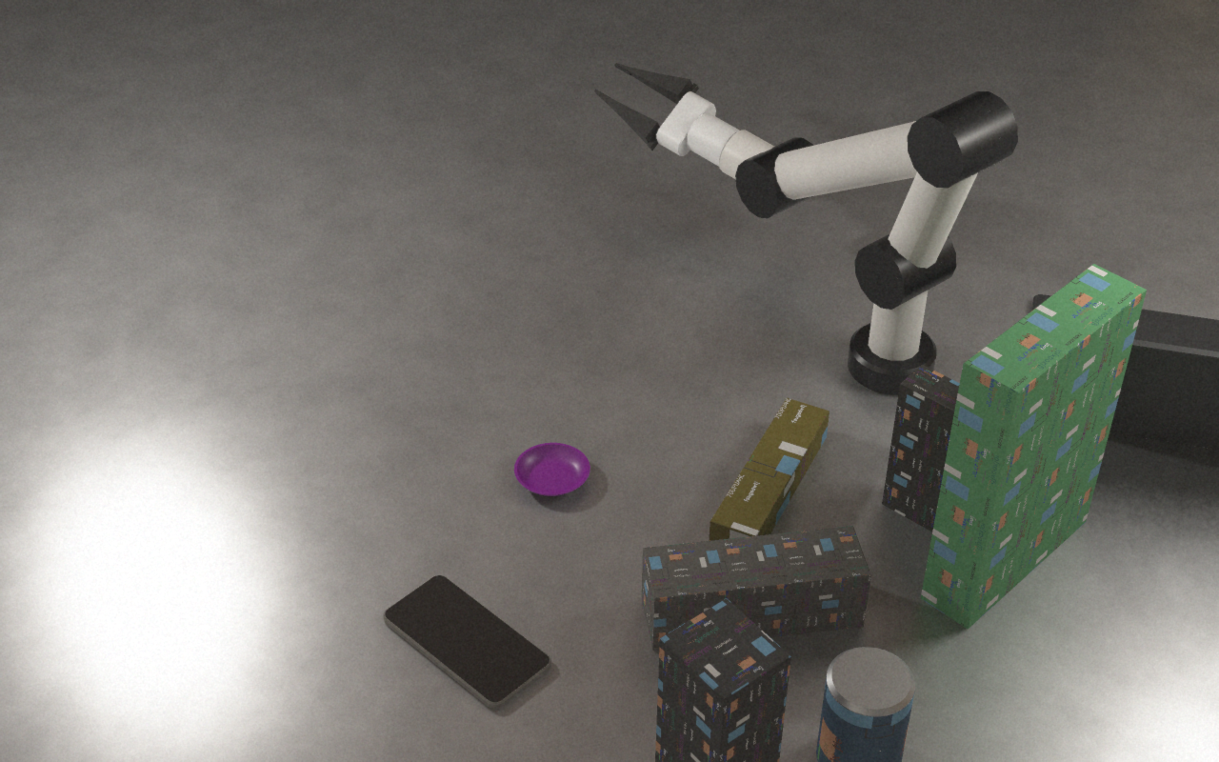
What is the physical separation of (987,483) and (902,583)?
0.197 metres

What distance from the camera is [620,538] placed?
1714 mm

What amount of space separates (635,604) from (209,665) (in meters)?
0.401

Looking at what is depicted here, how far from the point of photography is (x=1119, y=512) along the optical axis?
1.746m

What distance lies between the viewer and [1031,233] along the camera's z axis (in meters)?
2.113

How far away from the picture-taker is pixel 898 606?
1648 mm

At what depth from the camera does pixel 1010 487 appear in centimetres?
152.8

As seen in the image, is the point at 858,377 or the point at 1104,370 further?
the point at 858,377

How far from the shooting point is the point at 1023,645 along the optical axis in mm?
1612

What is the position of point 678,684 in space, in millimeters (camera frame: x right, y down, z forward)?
(55, 240, 1364)

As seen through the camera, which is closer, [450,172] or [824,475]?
[824,475]

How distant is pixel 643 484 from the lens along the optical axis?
1.773m

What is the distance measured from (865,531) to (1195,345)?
49.1 centimetres

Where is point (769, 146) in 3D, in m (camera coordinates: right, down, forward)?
(0.186, -0.274, 2.015)

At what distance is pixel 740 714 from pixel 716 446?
51.2cm

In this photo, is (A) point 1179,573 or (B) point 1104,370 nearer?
(B) point 1104,370

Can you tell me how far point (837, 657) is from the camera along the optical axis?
1.458 metres
